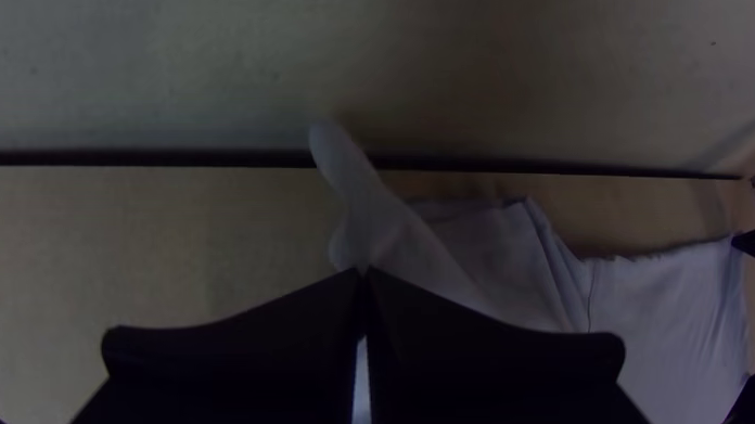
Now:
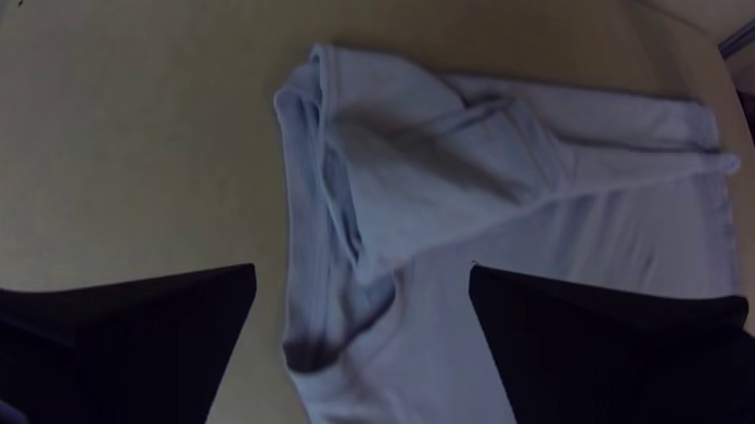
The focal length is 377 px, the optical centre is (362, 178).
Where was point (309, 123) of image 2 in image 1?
out of view
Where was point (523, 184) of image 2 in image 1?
out of view
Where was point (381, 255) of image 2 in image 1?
out of view
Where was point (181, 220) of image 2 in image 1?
out of view
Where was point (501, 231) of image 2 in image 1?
out of view
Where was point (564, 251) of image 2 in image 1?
out of view
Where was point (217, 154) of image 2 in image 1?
out of view
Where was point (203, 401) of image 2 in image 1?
on the gripper
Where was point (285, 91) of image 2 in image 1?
out of view
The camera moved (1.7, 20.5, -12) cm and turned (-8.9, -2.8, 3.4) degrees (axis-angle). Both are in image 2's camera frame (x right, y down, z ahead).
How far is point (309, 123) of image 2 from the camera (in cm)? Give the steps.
In image 1: out of view, so can't triangulate
Depth ≈ 25.4 cm
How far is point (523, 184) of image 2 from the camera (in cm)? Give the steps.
In image 1: out of view, so can't triangulate
Depth ≈ 26.0 cm
